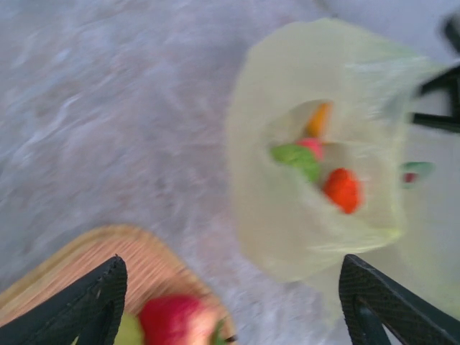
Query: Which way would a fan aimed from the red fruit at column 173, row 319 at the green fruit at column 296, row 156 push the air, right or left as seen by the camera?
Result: right
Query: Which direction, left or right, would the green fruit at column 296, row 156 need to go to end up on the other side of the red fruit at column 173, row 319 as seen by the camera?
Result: left
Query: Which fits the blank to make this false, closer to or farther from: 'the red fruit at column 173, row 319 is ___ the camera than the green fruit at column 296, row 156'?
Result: farther from
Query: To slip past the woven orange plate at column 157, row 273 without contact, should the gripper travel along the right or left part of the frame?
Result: right
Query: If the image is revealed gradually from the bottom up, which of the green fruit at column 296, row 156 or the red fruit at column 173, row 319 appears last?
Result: the green fruit
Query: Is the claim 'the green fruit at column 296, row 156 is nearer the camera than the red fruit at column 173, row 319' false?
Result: yes
